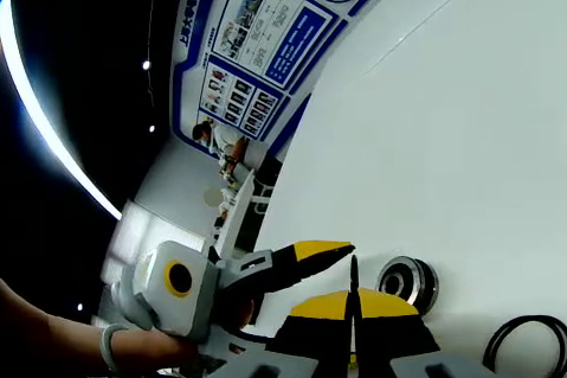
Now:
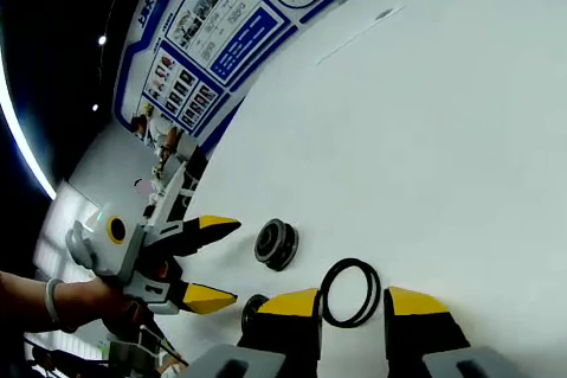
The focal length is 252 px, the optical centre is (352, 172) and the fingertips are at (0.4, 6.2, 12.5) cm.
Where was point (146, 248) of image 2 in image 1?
[223, 290]
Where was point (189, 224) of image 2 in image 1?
[280, 255]
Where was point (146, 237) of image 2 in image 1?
[221, 276]
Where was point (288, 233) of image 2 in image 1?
[426, 275]
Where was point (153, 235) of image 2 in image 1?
[231, 272]
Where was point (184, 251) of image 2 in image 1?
[277, 287]
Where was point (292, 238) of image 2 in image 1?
[432, 280]
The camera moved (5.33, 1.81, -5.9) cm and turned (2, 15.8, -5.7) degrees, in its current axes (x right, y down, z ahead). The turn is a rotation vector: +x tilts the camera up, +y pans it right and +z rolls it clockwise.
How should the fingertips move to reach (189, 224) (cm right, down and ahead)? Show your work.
Match in image 1: (280, 255)
Lens distortion: too large to triangulate
Depth ≈ 23.5 cm
Right of the camera ≈ -18.2 cm
Down from the camera ≈ 5.9 cm
Offset = (right, down, depth) - fingertips = (-18.2, 5.9, 23.5) - (0.4, 6.2, 12.5) = (-18.6, -0.3, 11.0) cm
Between the fingers? no
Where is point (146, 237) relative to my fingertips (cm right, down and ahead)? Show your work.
Match in image 1: (221, 276)
Lens distortion: large, but it has little effect on this depth
Corrected for the turn = (221, 276) rotated by (-2, -15.8, 5.7) degrees = (97, 291)
Parallax in y = 291 - 237 = 54 px
Pixels from centre = 291 - 172 = 119 px
Depth = (focal length * move down - pixels from centre * move ahead) / parallax = (252 * 1.81 - 119 * (-5.9)) / 54 = (456.12 - (-702.1)) / 54 = 1158.22 / 54 = 21.4 cm
Right of the camera ≈ -24.3 cm
Down from the camera ≈ 7.7 cm
Offset = (right, down, depth) - fingertips = (-24.3, 7.7, 21.4) - (0.4, 6.2, 12.5) = (-24.7, 1.5, 8.9) cm
Between the fingers? no
